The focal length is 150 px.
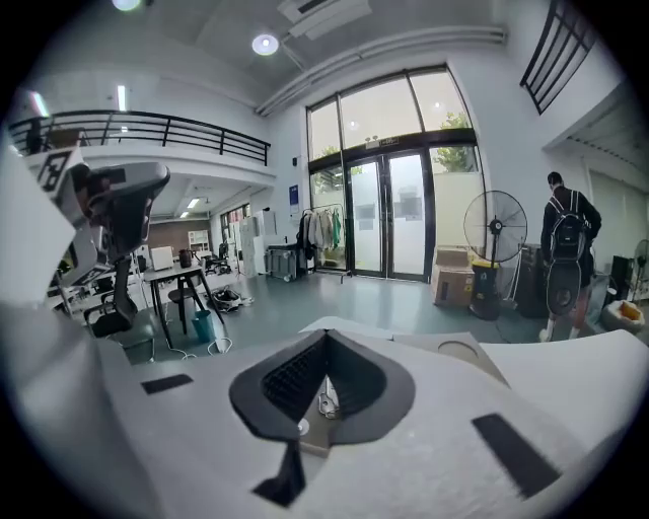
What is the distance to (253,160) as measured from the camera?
333.9 cm

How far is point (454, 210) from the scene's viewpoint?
1967 millimetres

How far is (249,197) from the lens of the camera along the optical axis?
4.438 metres

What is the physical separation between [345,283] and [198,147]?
4137 millimetres

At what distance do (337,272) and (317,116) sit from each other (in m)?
3.936

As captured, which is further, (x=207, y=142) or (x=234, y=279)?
(x=234, y=279)

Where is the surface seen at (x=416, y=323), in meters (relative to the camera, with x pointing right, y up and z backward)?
(0.941, -0.723, -1.355)

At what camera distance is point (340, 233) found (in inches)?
117.86

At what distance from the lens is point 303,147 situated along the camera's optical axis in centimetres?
318.3

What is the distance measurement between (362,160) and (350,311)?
2.751 meters

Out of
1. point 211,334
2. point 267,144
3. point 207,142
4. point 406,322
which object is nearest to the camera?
point 211,334

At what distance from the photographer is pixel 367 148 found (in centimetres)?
253.2

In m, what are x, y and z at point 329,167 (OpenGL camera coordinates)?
(0.088, 1.932, -3.138)

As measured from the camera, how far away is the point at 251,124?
122.07 inches

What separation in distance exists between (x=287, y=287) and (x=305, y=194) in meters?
2.107

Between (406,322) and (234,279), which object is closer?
(406,322)

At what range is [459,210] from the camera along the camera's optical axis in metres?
1.919
